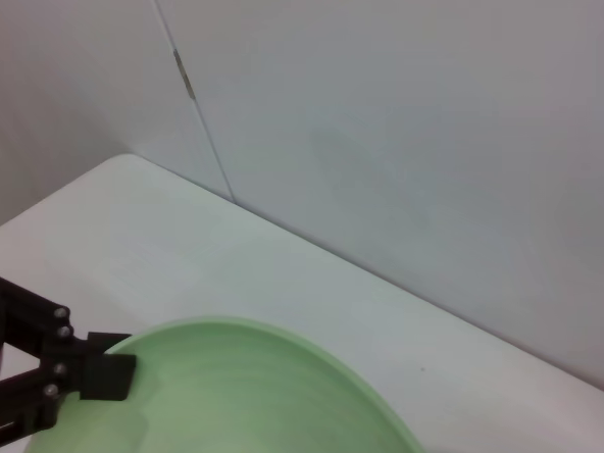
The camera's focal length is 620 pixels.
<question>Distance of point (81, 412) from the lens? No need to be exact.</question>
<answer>approximately 26 centimeters</answer>
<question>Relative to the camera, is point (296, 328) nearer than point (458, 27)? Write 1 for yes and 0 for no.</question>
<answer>0</answer>
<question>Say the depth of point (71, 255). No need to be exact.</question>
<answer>approximately 62 centimeters</answer>
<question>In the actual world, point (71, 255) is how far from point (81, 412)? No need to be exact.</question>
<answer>approximately 38 centimeters</answer>
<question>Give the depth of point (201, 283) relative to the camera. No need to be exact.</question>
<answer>approximately 55 centimeters</answer>
